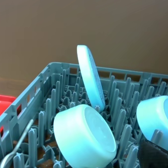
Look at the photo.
**Question:** What's the left-right separation from the fingertips to the spoon at (x=18, y=145)? In inches, please. Count right as positive.
**Answer:** -3.4

**Question:** How much farther forward along the gripper's axis is the spoon at (x=18, y=145) than the fingertips? In inches, please.
**Answer:** 6.4

